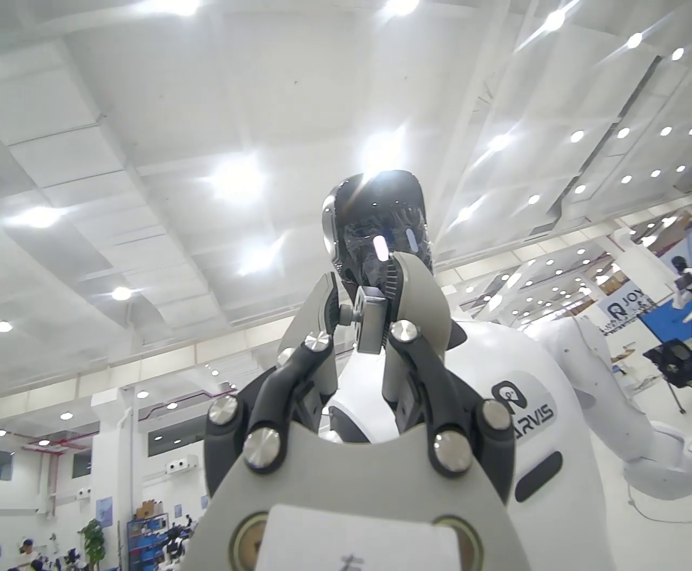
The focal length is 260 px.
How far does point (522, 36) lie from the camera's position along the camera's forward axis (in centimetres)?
307.9

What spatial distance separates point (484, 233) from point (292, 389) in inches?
253.70

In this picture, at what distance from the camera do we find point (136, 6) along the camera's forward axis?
2.007 meters

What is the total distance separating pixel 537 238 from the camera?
6162 millimetres

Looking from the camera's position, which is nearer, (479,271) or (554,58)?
(554,58)

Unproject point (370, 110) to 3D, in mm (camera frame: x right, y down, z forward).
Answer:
(231, -2115, 3340)

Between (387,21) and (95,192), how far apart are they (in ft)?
12.849

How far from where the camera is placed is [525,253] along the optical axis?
237.92 inches

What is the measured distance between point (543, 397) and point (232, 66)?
360.6 cm

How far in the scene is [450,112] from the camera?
362.7 cm

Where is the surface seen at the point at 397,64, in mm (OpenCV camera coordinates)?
(538, -2490, 3028)

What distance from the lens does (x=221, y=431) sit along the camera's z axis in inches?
2.58

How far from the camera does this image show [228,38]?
242.8 centimetres

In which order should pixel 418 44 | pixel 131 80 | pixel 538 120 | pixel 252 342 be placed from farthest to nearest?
pixel 252 342
pixel 538 120
pixel 418 44
pixel 131 80

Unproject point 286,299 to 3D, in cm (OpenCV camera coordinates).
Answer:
(-138.4, 59.0, 551.1)

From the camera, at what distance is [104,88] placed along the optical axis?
2358 millimetres

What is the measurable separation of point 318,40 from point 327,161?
4.467 ft

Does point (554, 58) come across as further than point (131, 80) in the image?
Yes

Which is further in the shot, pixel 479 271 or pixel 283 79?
pixel 479 271

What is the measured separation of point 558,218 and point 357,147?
5270 millimetres

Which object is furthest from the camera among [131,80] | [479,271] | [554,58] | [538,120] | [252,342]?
[479,271]

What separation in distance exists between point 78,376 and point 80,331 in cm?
114.6

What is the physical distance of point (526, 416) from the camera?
0.252 meters
